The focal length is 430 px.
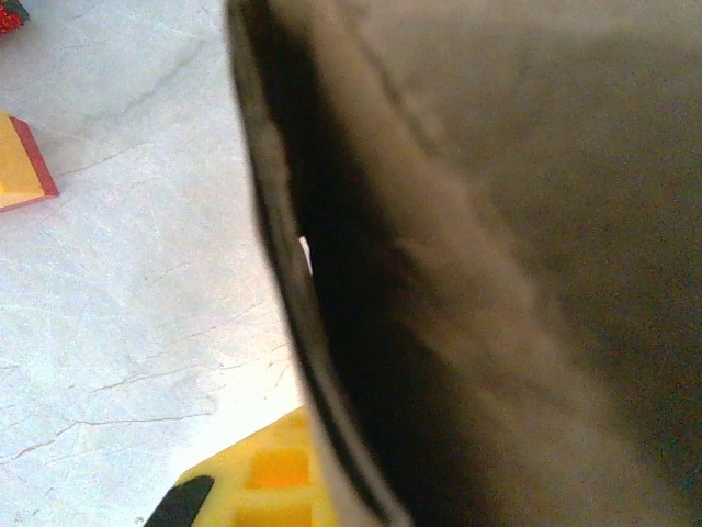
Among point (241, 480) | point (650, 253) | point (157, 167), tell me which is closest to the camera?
point (241, 480)

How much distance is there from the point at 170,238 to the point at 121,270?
26 millimetres

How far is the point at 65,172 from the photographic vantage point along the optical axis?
183 millimetres

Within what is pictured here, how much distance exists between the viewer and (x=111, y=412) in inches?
7.98

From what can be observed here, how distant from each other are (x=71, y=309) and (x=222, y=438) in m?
0.097

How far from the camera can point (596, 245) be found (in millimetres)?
169

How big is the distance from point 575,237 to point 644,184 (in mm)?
35

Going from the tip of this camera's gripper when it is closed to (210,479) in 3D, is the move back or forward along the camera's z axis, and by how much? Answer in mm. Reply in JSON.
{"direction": "back", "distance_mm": 31}

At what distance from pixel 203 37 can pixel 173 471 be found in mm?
210

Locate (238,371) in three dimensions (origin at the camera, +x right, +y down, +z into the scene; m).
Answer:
(-0.054, 0.055, 0.220)

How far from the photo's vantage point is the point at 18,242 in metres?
0.181

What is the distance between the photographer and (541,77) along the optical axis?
18.2cm

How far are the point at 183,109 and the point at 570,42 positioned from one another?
0.566ft

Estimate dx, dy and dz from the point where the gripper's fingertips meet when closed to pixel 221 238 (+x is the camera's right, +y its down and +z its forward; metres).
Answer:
(-0.061, -0.048, 0.116)

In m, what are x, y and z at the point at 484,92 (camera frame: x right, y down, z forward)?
(0.060, -0.074, 0.185)

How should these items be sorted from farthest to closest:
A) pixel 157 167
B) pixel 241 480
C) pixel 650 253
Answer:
pixel 157 167, pixel 650 253, pixel 241 480

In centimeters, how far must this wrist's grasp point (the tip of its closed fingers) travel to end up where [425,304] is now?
8.7

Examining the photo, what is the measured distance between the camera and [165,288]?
0.203m

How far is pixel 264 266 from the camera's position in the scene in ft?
0.714

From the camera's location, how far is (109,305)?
7.72 inches

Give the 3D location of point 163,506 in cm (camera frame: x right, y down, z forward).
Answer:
(-2.4, 3.2, 5.7)

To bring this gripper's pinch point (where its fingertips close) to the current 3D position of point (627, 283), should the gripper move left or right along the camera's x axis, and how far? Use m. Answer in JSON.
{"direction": "right", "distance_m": 0.110}

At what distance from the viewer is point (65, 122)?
181 millimetres

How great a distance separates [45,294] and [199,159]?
90 millimetres

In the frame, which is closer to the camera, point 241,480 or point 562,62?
point 241,480

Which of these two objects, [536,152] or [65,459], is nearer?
[536,152]

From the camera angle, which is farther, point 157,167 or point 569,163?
point 157,167
